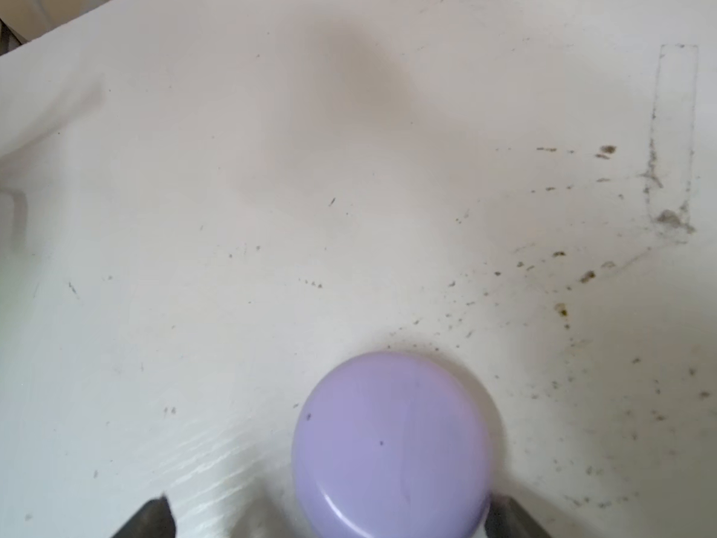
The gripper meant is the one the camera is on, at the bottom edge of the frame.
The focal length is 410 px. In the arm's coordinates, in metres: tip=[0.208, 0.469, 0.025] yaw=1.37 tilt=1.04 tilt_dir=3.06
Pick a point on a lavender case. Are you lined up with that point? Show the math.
Lavender case: pixel (393, 462)
Where the gripper would land if lowered straight down: (323, 521)
Gap right in the image: about 0.017 m
Gap up in the image: about 0.012 m
Image right, in the arm's axes = (cos(yaw), sin(yaw)) = (cos(1.37), sin(1.37)) = (0.199, 0.980)
Image up, in the arm's axes = (-sin(yaw), cos(yaw)) = (-0.980, 0.199)
Move = gap right * image right + gap up * image up = 0.017 * (0.199, 0.980) + 0.012 * (-0.980, 0.199) = (-0.008, 0.019) m
New position = tip + move = (0.208, 0.469) + (-0.008, 0.019) = (0.200, 0.488) m
Length of the move = sqrt((-0.008)^2 + 0.019^2) = 0.021 m
Lined up (within 0.02 m)? 0.021 >= 0.02, so no
